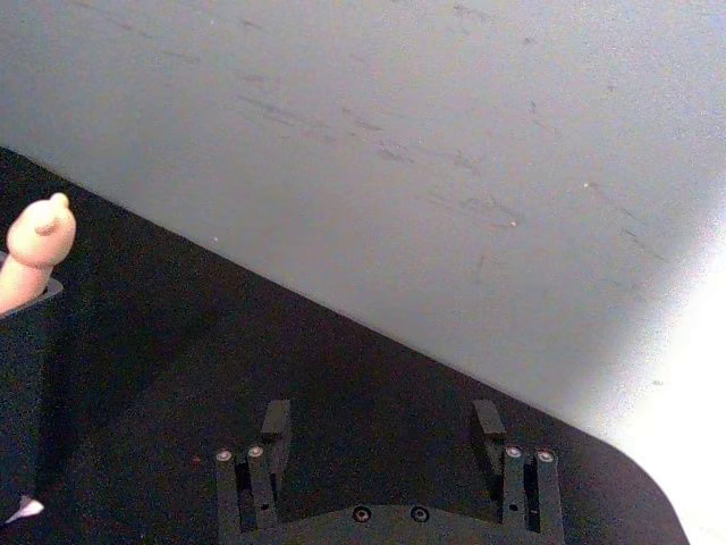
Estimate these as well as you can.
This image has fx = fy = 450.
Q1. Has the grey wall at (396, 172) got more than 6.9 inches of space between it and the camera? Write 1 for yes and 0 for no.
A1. 1

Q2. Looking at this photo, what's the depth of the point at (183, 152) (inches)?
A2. 17.7

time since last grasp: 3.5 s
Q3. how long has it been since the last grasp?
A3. 3.5 seconds

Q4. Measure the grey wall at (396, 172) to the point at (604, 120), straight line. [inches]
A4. 6.6

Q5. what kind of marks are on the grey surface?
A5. it has dark scuffs and scratches scattered across it.

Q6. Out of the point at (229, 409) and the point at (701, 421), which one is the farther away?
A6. point at (701, 421)

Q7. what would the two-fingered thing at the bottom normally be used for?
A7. gripping and picking things up

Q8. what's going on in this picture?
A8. a black two-fingered gripper is open over a black surface next to a scuffed grey wall, with a dark container at the left that has a peach-coloured, rounded object sticking out of it.

